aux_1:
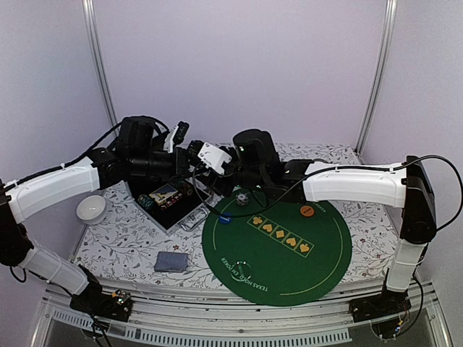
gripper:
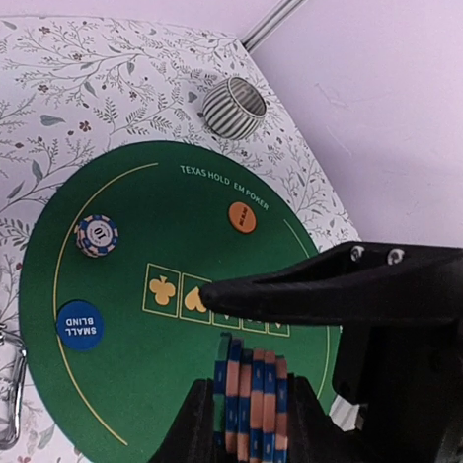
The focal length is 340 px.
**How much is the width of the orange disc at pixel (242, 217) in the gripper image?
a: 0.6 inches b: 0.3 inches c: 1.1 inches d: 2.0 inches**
d

